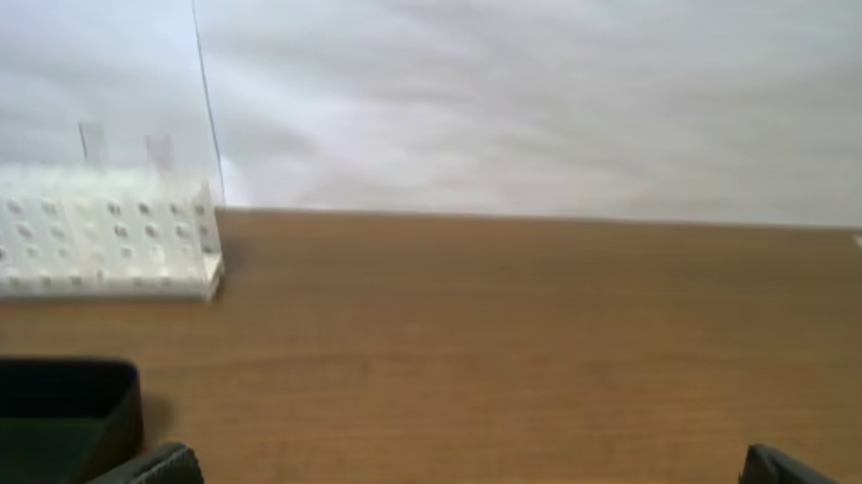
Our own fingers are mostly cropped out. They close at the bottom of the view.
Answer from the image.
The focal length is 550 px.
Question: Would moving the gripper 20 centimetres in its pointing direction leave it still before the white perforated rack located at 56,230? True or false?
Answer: true

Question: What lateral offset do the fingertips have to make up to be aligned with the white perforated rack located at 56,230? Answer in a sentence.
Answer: The left-right offset of the white perforated rack located at 56,230 with respect to the end effector is 32.7 centimetres to the left.

